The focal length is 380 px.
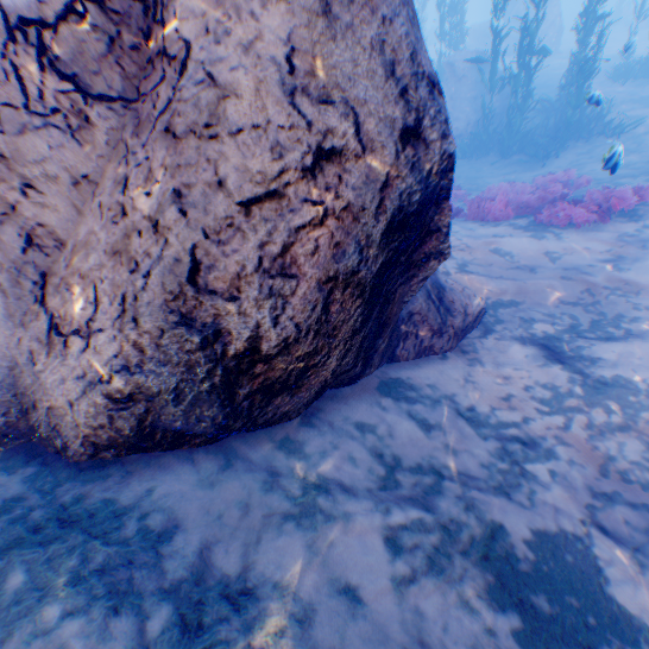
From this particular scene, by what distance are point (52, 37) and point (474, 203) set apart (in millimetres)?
8888

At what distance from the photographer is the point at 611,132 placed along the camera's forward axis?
43.2 ft

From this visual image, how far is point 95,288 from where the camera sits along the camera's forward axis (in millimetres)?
2414

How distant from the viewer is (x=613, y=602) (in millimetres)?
2658

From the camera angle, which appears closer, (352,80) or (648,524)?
(352,80)

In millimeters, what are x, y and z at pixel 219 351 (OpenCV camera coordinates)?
(-659, 172, 2406)

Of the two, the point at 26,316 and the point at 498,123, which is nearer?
the point at 26,316

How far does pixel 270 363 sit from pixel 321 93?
5.31 ft

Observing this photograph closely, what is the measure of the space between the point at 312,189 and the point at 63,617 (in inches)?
107

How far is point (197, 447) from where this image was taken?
2.83 metres

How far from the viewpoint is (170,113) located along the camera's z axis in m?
2.28

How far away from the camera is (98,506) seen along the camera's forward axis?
8.10ft

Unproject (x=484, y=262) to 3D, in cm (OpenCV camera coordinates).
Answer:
(289, -112, 683)

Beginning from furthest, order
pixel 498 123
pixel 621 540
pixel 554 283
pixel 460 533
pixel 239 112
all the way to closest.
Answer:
pixel 498 123
pixel 554 283
pixel 621 540
pixel 460 533
pixel 239 112

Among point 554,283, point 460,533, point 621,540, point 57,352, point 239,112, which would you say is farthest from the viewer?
point 554,283

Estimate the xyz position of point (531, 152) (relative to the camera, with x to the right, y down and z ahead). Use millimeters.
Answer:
(7429, -6118, 13611)

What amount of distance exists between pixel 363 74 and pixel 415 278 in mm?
1597

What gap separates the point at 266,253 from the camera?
228 cm

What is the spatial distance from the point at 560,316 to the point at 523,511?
11.5ft

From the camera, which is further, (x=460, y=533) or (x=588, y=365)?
(x=588, y=365)

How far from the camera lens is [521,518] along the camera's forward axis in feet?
10.0

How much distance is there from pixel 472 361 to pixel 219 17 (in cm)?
416

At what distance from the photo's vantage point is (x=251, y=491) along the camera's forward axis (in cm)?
263
